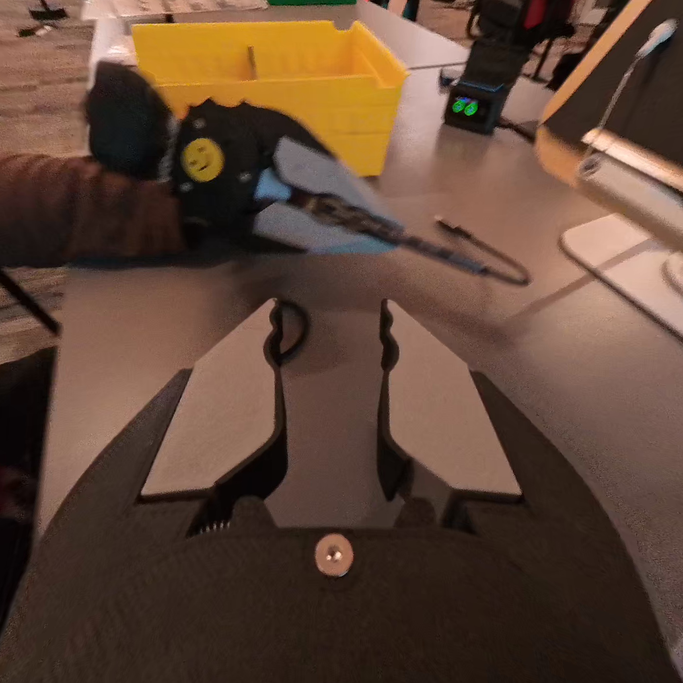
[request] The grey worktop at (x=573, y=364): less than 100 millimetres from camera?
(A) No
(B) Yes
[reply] A
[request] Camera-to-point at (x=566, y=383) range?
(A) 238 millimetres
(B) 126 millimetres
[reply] A
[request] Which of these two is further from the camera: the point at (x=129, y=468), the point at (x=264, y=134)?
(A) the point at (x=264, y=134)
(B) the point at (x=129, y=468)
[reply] A
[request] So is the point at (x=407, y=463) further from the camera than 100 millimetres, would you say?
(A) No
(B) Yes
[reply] A
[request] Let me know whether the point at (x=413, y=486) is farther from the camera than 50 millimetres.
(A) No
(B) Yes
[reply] B
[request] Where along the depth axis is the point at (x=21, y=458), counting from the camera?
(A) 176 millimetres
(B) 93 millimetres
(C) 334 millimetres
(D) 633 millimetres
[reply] C
